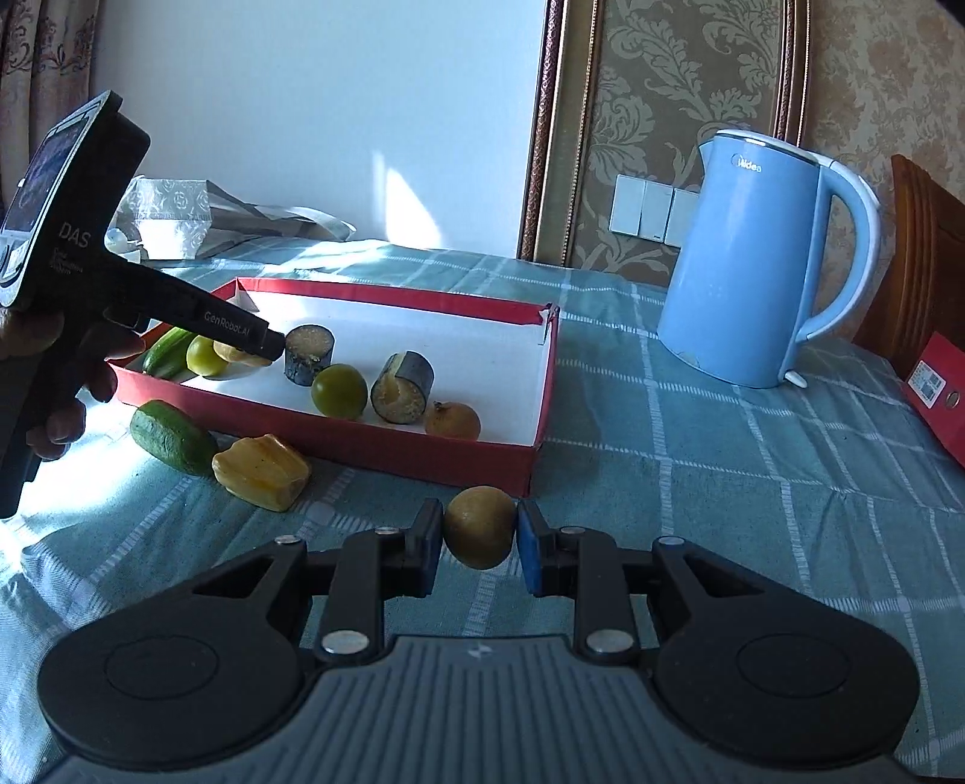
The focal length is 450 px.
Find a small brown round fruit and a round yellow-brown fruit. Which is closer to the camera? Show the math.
Small brown round fruit: at (453, 420), depth ~ 24.6 cm
Round yellow-brown fruit: at (479, 526), depth ~ 12.8 cm
Compare the depths: 12.8 < 24.6
Closer: round yellow-brown fruit
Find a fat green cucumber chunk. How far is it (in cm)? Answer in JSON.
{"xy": [172, 436], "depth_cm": 20.9}
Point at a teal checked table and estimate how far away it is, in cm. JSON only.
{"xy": [693, 482], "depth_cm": 25.6}
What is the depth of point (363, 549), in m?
0.085
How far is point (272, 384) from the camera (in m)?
0.301
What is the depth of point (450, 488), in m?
0.239
